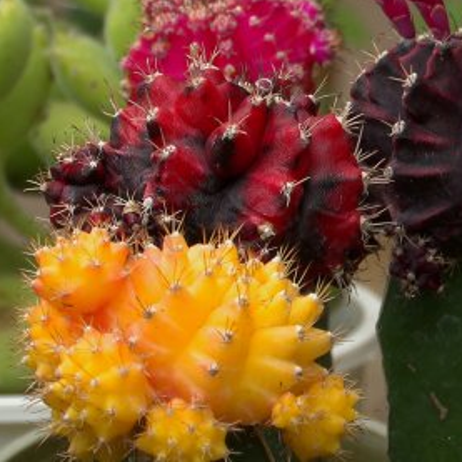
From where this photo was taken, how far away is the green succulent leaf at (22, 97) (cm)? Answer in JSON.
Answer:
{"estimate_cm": 50.1}
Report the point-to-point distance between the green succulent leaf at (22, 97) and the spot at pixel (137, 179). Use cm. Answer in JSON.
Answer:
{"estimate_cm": 17.4}
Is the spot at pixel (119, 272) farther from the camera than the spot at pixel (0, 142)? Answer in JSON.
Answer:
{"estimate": false}
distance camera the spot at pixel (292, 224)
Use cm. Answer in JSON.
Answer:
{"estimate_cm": 32.9}
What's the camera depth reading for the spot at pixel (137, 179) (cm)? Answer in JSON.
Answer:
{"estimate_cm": 33.2}
